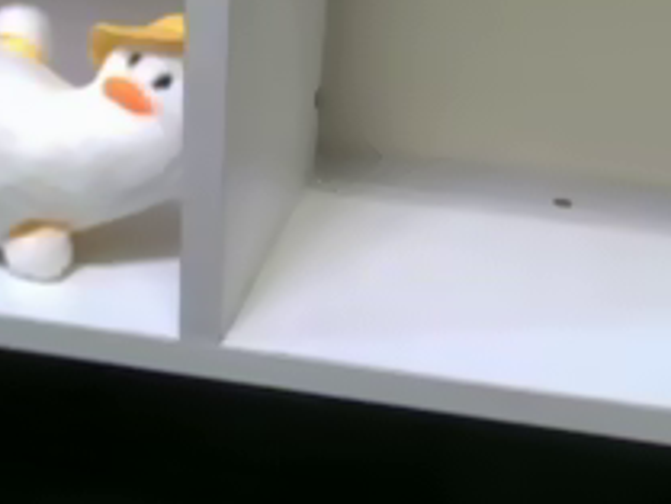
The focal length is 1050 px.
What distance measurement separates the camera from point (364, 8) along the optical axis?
0.467 meters

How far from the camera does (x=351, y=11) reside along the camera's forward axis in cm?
46.8

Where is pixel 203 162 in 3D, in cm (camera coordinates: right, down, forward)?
(-3.7, -2.5, 29.9)

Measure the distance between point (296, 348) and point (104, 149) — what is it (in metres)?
0.090

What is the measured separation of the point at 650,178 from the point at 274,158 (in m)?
0.193

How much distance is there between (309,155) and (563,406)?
19.4cm

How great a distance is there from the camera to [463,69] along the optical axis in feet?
1.549

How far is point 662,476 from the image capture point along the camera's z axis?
42.1cm

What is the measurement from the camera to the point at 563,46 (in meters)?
0.461

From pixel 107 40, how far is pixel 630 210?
23.2 cm

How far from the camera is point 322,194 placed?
0.451 meters

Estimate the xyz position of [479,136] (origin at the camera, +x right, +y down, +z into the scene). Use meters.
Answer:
(0.065, -0.052, 0.483)

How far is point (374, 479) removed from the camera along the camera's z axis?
0.410 m

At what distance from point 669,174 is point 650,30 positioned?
6.6cm

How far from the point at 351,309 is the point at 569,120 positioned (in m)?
0.174

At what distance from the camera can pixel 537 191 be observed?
0.469 metres

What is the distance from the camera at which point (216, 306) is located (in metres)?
0.320

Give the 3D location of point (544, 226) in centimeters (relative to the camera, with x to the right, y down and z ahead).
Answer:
(8.6, -1.0, 43.6)
